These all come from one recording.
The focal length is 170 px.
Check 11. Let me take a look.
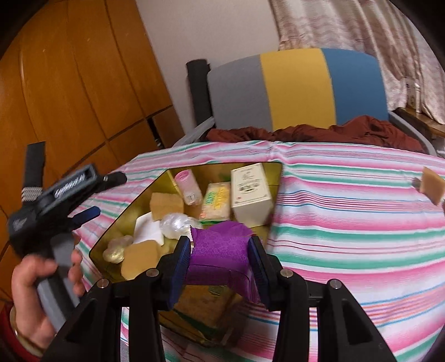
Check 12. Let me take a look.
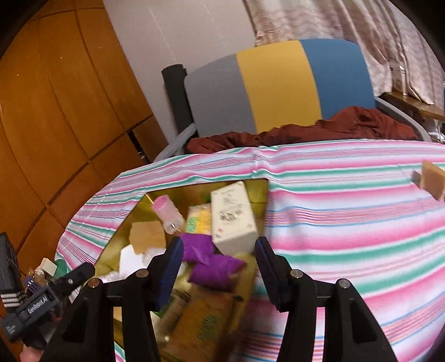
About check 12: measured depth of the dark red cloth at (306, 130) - 39.7 cm
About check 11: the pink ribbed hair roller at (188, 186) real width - 3.7 cm
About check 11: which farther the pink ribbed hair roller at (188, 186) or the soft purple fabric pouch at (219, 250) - the pink ribbed hair roller
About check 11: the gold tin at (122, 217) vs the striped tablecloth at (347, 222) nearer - the striped tablecloth
